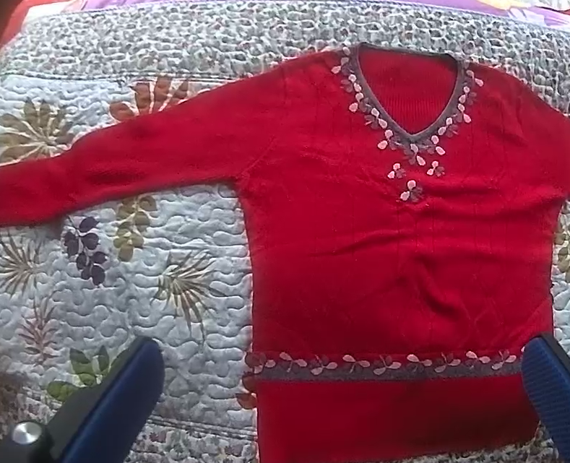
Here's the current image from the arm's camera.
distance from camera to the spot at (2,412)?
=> It's about 53.2 cm away.
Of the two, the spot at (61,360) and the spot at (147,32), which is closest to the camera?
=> The closer one is the spot at (61,360).
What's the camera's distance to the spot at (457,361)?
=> Roughly 50.8 cm.
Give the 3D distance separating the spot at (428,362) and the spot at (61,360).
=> Best guess: 48.2 cm.
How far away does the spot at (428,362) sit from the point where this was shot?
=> Somewhere near 51.1 cm.
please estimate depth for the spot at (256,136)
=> 60.3 cm.
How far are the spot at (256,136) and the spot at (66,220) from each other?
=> About 29.4 cm, straight-line.
